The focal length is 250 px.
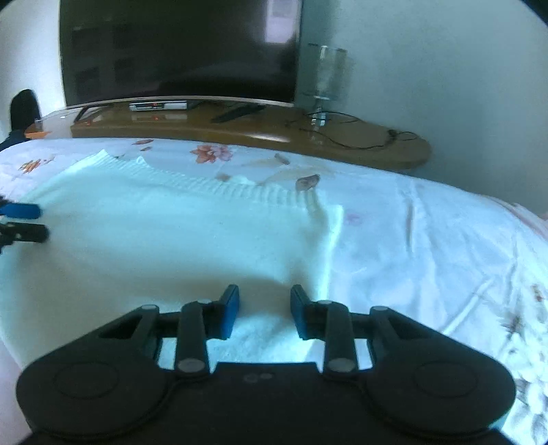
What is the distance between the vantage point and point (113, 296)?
0.154m

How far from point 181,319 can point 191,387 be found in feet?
0.119

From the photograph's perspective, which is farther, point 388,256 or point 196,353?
point 388,256

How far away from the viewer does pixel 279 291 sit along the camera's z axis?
0.561ft

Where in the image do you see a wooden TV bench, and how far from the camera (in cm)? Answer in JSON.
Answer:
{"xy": [239, 128], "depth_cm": 68.5}

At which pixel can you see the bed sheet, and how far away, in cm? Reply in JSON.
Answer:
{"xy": [427, 240], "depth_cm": 23.0}

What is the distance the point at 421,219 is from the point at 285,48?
62.4cm

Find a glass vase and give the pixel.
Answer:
[325, 75]

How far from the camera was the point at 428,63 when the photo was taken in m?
0.629

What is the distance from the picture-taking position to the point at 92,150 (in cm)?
36.6

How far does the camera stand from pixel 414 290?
0.594 ft

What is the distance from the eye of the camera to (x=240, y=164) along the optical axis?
0.324m

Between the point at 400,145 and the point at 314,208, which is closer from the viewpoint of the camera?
the point at 314,208

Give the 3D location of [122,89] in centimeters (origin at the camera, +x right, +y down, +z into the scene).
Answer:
(-57.4, -56.8, 77.9)

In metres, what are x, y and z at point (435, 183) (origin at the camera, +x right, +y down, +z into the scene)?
(0.275, -0.078, 0.338)

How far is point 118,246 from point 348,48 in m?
0.960

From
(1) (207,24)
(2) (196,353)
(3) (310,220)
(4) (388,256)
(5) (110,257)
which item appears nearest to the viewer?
(2) (196,353)

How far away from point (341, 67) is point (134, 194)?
2.592 feet

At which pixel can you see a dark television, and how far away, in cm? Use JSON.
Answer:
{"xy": [178, 48], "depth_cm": 64.5}

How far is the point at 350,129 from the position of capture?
75.9 centimetres

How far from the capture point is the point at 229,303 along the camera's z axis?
112mm
